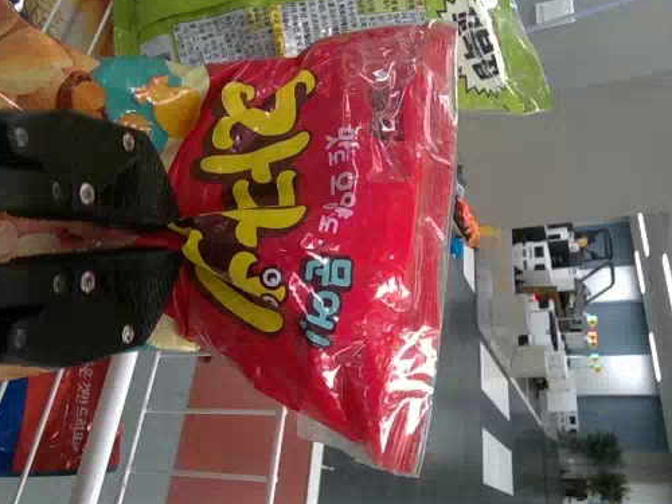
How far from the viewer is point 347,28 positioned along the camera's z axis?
0.25 metres

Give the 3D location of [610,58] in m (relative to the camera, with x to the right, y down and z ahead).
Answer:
(0.830, -0.586, 1.540)

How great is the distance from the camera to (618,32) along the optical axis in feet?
5.01

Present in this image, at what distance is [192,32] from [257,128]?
5.95 inches

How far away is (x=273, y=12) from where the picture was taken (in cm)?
25.7

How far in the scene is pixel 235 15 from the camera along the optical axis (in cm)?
26.0

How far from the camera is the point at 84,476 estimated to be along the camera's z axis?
0.814 ft

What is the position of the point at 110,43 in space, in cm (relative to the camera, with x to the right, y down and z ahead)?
(-12.9, -12.0, 30.3)

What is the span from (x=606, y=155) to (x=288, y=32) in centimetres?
176.7

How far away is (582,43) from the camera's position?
1.58 meters

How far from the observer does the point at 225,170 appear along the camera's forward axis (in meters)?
0.15

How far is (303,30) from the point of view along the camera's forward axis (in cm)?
25.5

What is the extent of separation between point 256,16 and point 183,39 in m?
0.04

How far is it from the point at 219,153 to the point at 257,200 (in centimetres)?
1.8

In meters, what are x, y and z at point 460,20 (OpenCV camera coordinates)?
(0.060, -0.113, 0.251)

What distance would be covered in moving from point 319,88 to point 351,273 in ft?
0.17

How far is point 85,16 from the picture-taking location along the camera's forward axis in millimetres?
296
